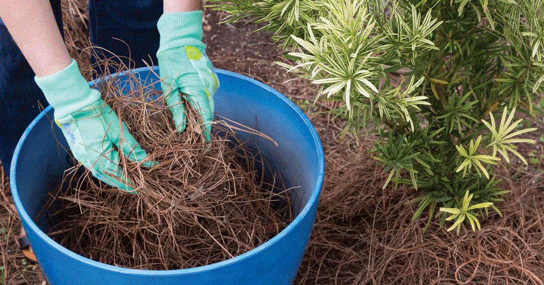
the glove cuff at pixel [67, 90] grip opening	83 millimeters
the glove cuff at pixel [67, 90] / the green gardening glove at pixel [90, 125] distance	61 millimeters
